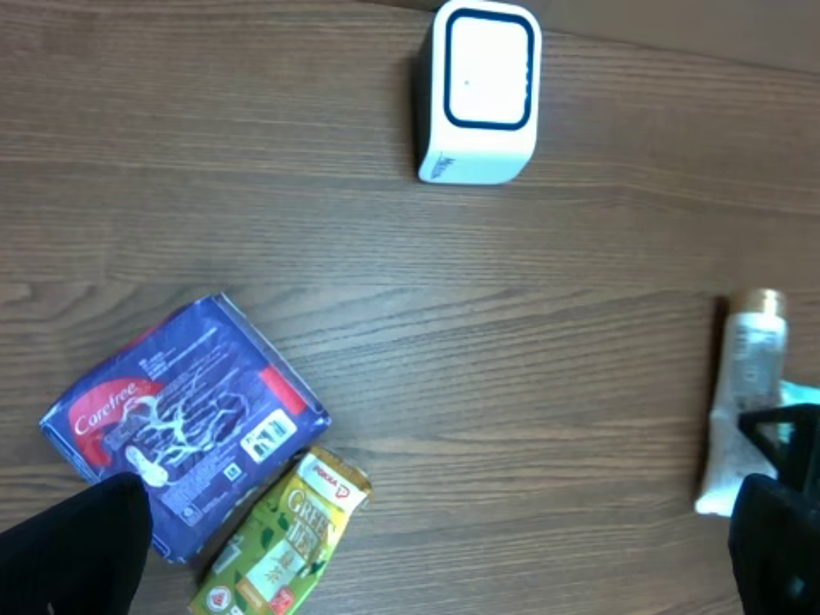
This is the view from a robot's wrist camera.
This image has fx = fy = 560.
how much to move the arm left or right and up or down so it lines up with the green-and-yellow cardboard drink carton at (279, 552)
In m, please. Answer in a sentence.
0.100 m left and 0.233 m down should do it.

How do I reposition the tool tip sideways and up or down so it's aimed at the small white scanner in m? Answer in a sentence.
Shift 0.037 m right and 0.056 m up.

Need depth of the small white scanner from the camera. In m, please. Tell me briefly.
Depth: 0.418 m.

Looking at the image, how far left or right of the fingertips is the purple packet in m? Tell me briefly.
Approximately 0.148 m left.

What's the z-distance of the purple packet from the camera in m? Tell me briefly.
About 0.348 m.

How far should the end effector advance along its axis to be level with the green-and-yellow cardboard drink carton in m? Tell me briefly.
Still 0.186 m.

